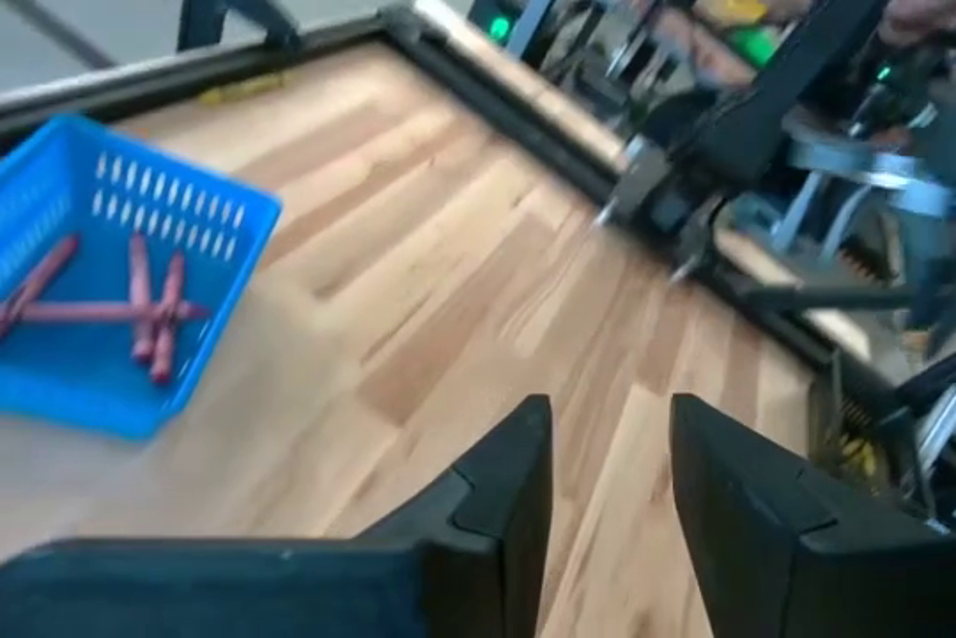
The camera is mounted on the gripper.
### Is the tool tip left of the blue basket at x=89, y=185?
no

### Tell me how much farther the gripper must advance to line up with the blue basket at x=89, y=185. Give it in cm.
That'd be 22.7 cm.

